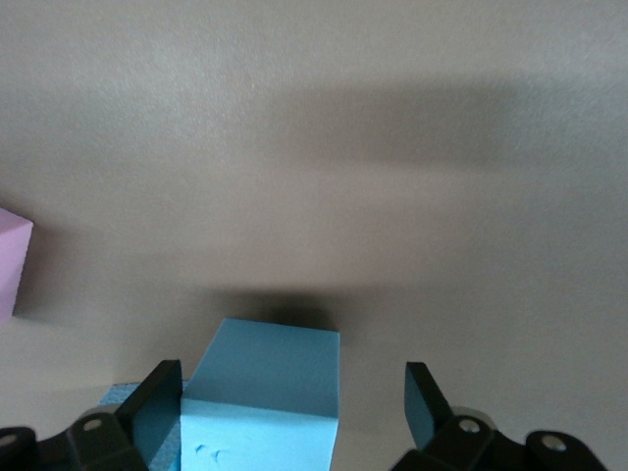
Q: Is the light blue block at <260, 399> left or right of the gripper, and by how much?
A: 0.4 inches to the left
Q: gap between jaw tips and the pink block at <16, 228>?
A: About 5.8 inches
